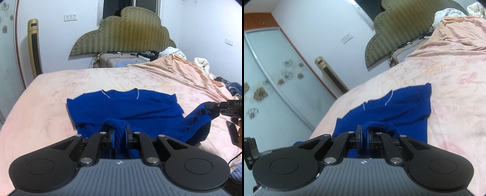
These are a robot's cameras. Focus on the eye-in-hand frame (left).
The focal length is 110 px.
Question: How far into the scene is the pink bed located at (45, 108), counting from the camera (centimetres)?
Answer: 39.4 centimetres

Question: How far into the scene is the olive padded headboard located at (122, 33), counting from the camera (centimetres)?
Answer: 146.3 centimetres

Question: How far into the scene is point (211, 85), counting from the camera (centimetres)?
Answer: 65.5 centimetres

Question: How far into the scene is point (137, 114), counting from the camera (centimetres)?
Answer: 39.8 centimetres

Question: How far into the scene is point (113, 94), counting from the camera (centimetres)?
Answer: 51.1 centimetres

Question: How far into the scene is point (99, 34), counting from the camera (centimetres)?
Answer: 133.9 centimetres

